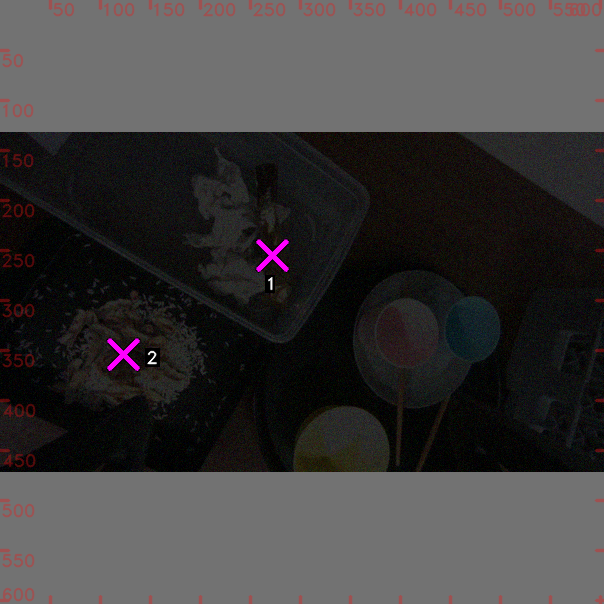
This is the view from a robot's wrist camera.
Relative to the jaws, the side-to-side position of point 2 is 19.9 centimeters to the left.
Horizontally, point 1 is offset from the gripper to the left.
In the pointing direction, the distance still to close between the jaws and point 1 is 26.9 centimeters.
